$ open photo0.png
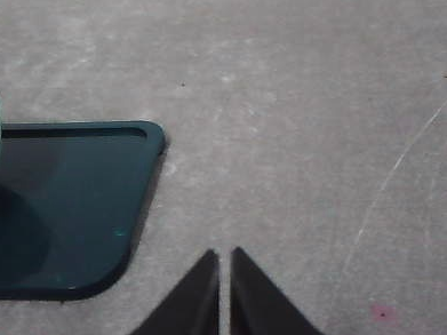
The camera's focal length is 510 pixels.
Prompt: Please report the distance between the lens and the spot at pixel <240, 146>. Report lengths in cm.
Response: Close to 36.4 centimetres.

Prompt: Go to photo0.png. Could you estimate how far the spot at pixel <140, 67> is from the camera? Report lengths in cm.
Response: Maybe 48.3 centimetres.

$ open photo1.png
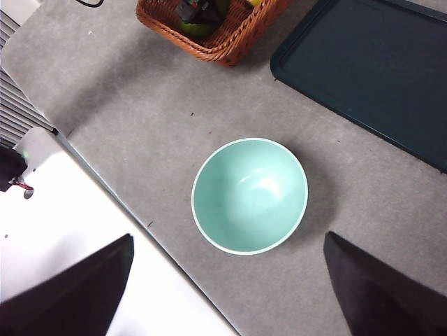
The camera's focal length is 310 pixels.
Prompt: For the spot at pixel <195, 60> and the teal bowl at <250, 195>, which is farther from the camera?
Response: The spot at pixel <195, 60> is further away.

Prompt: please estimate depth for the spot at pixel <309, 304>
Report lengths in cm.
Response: The spot at pixel <309, 304> sits about 31.1 centimetres away.

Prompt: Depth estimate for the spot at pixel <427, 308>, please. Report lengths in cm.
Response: 7.2 centimetres, roughly.

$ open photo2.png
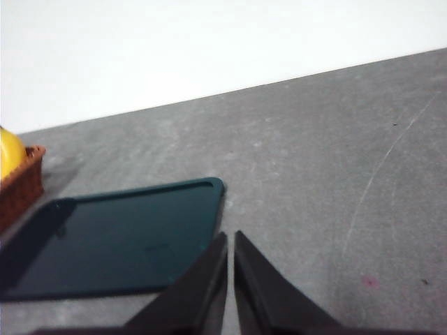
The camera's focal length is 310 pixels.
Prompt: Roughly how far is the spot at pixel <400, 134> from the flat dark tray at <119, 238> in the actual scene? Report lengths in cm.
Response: Roughly 35.5 centimetres.

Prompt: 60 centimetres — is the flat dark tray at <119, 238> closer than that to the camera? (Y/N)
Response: Y

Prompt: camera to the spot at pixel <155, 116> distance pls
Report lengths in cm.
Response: It's roughly 68.3 centimetres from the lens.

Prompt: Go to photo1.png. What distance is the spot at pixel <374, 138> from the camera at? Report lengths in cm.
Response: The spot at pixel <374, 138> sits about 34.4 centimetres away.

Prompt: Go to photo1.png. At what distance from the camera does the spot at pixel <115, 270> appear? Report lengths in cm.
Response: Its depth is about 10.5 centimetres.

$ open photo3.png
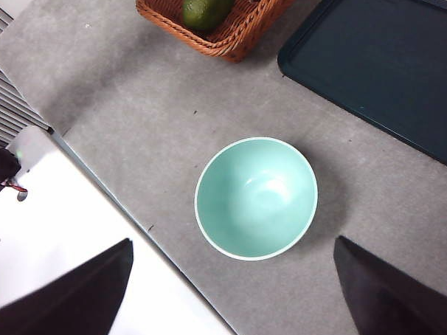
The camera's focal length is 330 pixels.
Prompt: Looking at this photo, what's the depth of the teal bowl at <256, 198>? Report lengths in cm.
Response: Somewhere near 36.3 centimetres.

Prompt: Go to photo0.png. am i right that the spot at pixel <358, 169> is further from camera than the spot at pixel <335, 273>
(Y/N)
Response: Y

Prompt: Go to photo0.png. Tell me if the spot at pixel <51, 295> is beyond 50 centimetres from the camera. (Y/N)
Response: N

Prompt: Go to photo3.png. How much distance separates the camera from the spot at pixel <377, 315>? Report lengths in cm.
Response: About 9.2 centimetres from the camera.

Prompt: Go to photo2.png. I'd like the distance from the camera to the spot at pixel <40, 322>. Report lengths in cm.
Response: About 27.9 centimetres.

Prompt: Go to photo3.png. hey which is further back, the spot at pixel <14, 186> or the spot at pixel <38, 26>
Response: the spot at pixel <38, 26>

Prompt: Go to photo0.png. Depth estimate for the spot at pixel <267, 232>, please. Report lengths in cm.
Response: I'd estimate 29.5 centimetres.

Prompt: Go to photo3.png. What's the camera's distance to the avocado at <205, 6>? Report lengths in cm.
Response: It's about 41.9 centimetres away.

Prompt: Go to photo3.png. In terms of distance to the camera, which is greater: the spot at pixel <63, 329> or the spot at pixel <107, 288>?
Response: That would be the spot at pixel <107, 288>.

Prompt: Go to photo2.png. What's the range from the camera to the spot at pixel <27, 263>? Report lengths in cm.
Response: It's 35.2 centimetres away.

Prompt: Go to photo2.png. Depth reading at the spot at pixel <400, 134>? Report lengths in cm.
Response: Approximately 39.1 centimetres.

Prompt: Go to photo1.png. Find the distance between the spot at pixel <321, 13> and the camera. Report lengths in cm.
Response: Roughly 42.0 centimetres from the viewpoint.

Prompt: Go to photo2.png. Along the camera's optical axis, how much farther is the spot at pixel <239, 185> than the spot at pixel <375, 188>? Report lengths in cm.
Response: Just about 6.4 centimetres.

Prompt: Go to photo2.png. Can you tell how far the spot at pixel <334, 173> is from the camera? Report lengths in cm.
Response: Around 35.8 centimetres.

